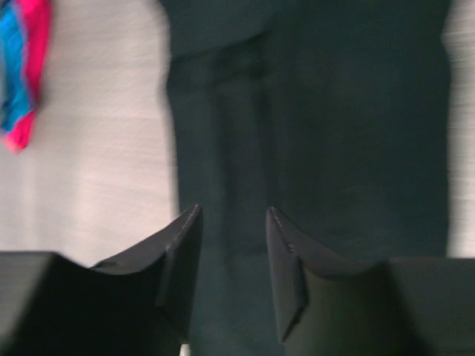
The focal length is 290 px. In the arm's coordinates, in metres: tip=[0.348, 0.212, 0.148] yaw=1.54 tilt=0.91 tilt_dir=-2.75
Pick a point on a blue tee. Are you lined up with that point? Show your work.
Blue tee: pixel (15, 67)
Where the gripper would land if lowered vertically: (302, 189)
Error right in the picture: about -0.397 m
Error up in the picture: about 0.150 m
Picture right, in the arm's axes = (cos(yaw), sin(yaw)) = (cos(1.54), sin(1.54)) = (0.031, 1.000)
Picture up, in the arm's axes = (-sin(yaw), cos(yaw)) = (-1.000, 0.031)
Move = error right * picture right + error up * picture up = -0.397 * (0.031, 1.000) + 0.150 * (-1.000, 0.031) = (-0.162, -0.392) m
Target = tip + move = (0.348, 0.212) + (-0.162, -0.392) = (0.186, -0.180) m
Length of the move = sqrt((-0.162)^2 + (-0.392)^2) = 0.424 m
Lined up (within 0.02 m)? 0.424 >= 0.02, so no
